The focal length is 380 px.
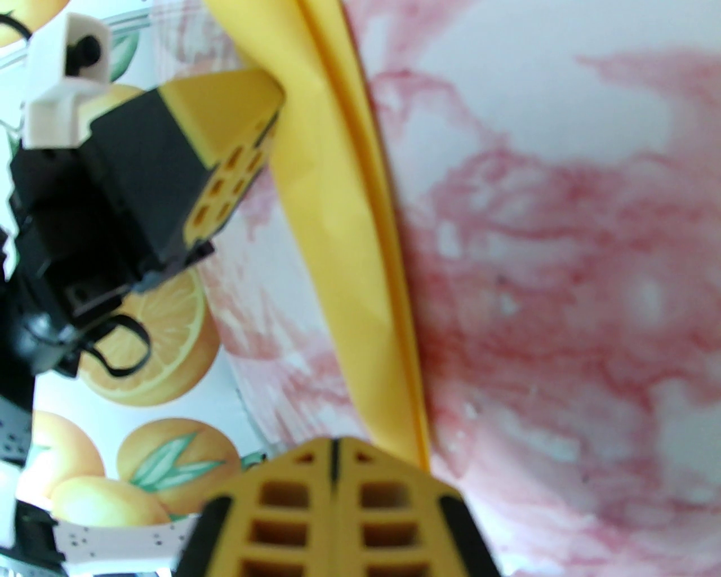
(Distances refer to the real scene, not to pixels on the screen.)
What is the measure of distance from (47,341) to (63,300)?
64mm

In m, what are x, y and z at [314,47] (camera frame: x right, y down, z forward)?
(-0.007, -0.062, 0.089)

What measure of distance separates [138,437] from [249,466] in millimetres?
242

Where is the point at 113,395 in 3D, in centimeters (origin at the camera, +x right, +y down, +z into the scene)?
(-41.5, 22.1, 56.3)

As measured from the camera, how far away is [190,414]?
2.098ft

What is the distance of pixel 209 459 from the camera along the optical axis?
0.67m

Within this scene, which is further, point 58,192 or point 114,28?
point 114,28

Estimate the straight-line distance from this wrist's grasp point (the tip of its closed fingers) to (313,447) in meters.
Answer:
0.01

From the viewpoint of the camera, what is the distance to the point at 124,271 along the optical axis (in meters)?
0.12

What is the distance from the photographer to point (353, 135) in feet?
0.30

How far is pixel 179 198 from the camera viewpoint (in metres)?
0.11

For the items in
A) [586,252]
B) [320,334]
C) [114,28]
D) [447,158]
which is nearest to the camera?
[586,252]

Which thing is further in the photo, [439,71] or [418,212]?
[418,212]

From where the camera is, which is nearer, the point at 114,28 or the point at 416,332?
the point at 416,332

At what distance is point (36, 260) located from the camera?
8.9 cm

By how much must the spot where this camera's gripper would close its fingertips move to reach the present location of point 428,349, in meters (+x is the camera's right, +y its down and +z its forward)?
(0.022, -0.028, 0.010)

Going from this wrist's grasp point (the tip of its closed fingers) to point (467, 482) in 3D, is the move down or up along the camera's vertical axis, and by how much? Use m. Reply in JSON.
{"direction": "down", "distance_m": 0.017}

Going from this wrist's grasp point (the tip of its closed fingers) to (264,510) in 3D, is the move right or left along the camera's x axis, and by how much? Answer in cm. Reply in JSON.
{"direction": "left", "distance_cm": 1.6}

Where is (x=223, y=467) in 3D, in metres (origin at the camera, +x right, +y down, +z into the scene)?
(-0.246, 0.406, 0.681)

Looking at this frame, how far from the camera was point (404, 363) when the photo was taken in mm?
102

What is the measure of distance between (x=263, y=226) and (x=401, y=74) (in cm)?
12.9

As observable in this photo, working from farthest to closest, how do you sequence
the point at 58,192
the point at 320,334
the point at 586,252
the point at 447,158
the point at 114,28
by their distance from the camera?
the point at 114,28, the point at 320,334, the point at 58,192, the point at 447,158, the point at 586,252

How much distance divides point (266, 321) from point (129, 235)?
5.57 inches

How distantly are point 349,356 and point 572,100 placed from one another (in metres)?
0.10

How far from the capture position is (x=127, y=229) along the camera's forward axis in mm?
117

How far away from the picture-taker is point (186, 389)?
63.1 cm

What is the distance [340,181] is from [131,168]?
2.71 inches
